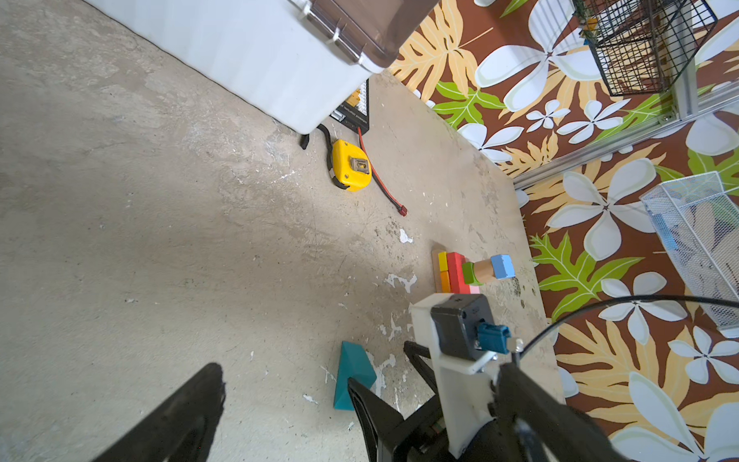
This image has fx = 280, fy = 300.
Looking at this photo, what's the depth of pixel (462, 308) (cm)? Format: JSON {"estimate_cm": 17.0}
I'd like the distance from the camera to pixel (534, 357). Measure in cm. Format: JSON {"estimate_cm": 62.5}
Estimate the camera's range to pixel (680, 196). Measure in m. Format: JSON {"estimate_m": 0.600}
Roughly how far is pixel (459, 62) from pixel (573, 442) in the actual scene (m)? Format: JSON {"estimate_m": 0.644}
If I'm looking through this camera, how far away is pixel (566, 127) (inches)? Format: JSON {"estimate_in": 29.1}
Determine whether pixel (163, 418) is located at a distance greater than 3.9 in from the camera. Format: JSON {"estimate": false}
